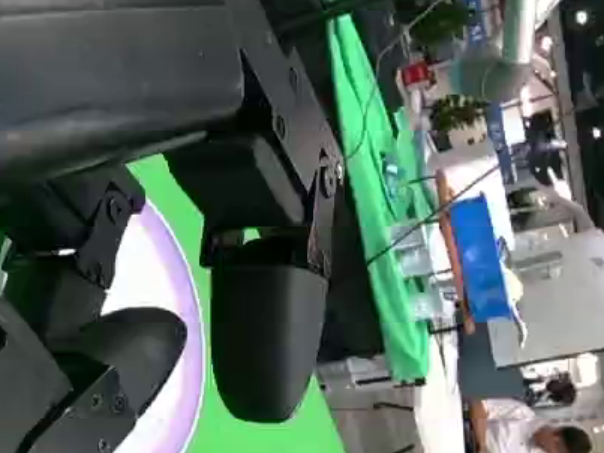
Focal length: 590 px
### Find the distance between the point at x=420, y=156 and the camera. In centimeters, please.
Roughly 166.2 centimeters.

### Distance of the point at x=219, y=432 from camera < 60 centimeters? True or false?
True.

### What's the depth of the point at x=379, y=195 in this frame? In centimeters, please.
Roughly 102.1 centimeters.

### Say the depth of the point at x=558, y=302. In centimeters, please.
Roughly 140.9 centimeters.

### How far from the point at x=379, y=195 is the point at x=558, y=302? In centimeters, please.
Roughly 64.7 centimeters.

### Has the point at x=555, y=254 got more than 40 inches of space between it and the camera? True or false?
True.

